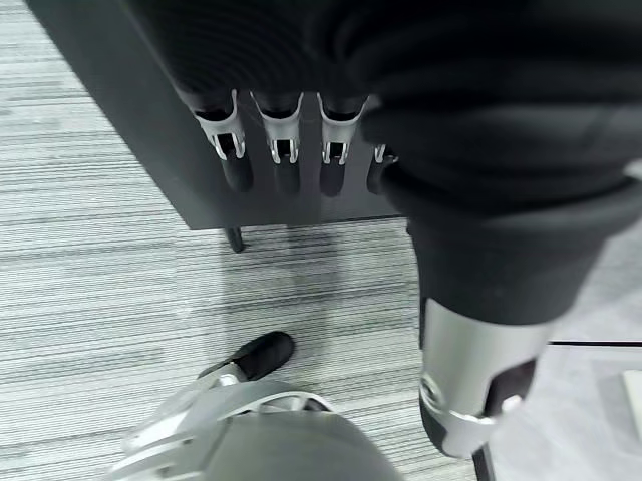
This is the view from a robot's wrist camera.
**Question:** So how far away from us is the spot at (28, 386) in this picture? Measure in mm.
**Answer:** ~528 mm

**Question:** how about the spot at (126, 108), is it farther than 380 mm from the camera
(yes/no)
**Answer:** no

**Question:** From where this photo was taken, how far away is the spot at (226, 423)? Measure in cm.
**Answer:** ~15.9 cm

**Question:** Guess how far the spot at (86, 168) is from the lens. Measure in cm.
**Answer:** ~61.0 cm

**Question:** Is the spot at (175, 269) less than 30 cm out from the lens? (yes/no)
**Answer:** no

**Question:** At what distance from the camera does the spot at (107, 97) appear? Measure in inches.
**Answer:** ~7.2 in

